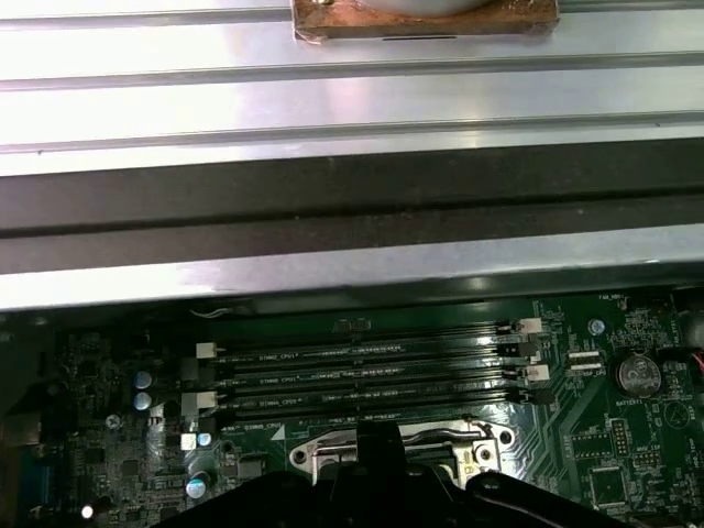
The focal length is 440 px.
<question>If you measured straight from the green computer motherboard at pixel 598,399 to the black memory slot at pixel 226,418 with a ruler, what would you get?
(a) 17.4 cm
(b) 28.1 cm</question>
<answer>(a) 17.4 cm</answer>
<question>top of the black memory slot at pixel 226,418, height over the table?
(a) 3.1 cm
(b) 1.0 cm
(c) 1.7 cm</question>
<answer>(a) 3.1 cm</answer>
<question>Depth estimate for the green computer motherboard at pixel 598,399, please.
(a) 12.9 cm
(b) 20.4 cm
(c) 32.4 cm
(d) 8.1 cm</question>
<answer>(b) 20.4 cm</answer>
